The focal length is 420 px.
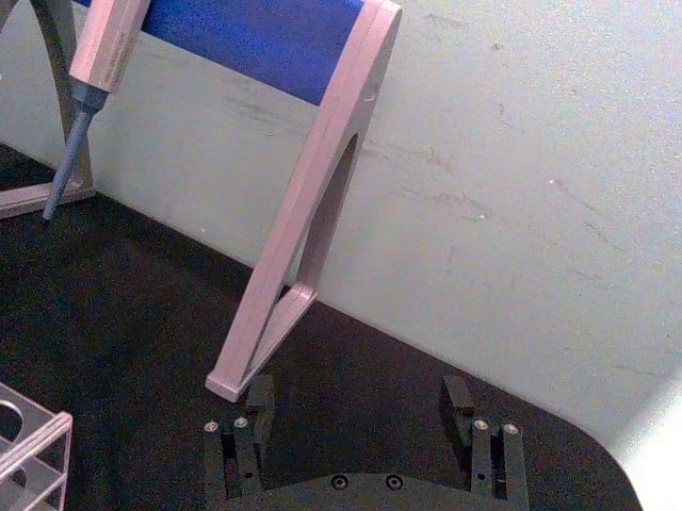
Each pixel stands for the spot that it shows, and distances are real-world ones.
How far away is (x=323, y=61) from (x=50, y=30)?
0.266m

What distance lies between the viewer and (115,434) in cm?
24.7

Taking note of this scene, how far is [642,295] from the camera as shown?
371 mm

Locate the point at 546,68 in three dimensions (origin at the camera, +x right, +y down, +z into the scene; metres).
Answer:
(0.166, -0.150, 0.332)

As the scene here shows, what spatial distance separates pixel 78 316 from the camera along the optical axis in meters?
0.315

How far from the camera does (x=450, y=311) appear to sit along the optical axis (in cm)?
42.4

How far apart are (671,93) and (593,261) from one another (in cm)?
14.3

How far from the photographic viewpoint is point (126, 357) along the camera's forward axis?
299mm

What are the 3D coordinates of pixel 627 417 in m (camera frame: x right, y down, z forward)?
(0.287, 0.161, 0.413)

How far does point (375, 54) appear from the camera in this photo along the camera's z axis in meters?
0.248

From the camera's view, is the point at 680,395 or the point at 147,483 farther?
the point at 680,395

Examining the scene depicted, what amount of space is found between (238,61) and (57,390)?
0.237m

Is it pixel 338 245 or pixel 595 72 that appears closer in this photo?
pixel 595 72

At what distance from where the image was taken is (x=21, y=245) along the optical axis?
0.362m

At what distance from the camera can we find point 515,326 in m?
0.412

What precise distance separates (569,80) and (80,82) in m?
0.355

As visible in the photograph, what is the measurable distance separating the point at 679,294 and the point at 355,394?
29.6 centimetres

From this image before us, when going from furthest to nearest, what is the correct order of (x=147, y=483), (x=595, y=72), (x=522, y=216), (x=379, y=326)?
(x=379, y=326) > (x=522, y=216) > (x=595, y=72) > (x=147, y=483)

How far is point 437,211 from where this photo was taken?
15.53 inches

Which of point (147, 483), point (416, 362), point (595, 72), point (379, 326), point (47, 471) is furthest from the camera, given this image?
point (379, 326)

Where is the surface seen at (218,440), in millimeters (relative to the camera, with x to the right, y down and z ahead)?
(-38, 59, 134)

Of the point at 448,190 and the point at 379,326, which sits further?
the point at 379,326

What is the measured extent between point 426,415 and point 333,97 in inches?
10.45
